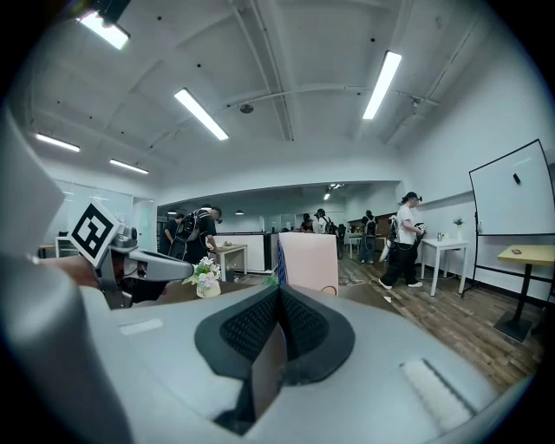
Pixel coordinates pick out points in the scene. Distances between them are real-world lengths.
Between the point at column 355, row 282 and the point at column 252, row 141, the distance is 3.96 meters.
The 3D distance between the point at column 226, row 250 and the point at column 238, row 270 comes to 0.96 meters.
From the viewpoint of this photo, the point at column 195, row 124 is 2.33 meters away.
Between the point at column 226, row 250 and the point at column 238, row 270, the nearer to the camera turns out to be the point at column 226, row 250.
